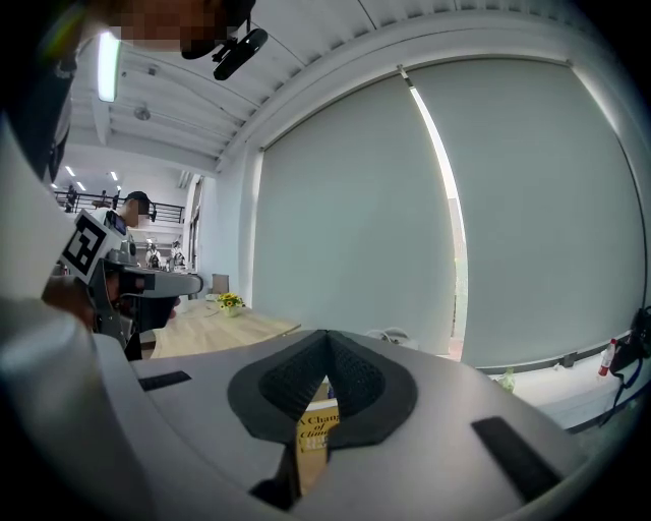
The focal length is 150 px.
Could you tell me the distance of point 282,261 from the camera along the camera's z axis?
4.421 feet

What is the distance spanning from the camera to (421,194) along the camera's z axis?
73.9 cm

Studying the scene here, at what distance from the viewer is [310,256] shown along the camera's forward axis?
116.2cm

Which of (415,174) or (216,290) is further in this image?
(216,290)

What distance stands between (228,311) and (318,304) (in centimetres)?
65.5

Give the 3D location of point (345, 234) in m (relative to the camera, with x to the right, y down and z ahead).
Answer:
(0.108, -0.145, 1.000)

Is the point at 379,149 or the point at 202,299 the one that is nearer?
the point at 379,149

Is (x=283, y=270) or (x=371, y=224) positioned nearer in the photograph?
(x=371, y=224)

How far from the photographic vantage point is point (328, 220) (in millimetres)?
1076

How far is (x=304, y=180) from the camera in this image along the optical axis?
3.964ft

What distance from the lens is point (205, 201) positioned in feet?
8.337

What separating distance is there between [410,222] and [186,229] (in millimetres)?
7821

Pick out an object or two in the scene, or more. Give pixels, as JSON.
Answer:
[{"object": "book", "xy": [317, 428]}]

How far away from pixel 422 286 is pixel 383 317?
29.3 cm

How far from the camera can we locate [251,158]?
1.559m

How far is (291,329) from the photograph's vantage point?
2.629ft

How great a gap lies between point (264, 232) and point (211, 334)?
1088 mm

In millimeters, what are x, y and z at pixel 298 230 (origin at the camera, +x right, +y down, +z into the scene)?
(-249, -215, 1238)
